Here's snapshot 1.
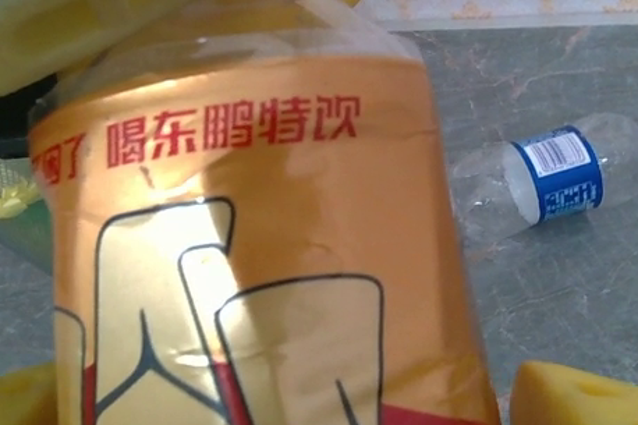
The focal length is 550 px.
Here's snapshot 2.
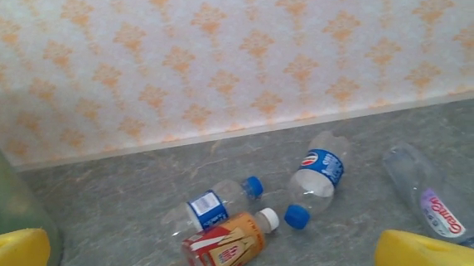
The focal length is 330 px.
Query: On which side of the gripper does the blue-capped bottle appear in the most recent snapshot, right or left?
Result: right
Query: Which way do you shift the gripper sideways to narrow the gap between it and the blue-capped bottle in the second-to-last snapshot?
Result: right
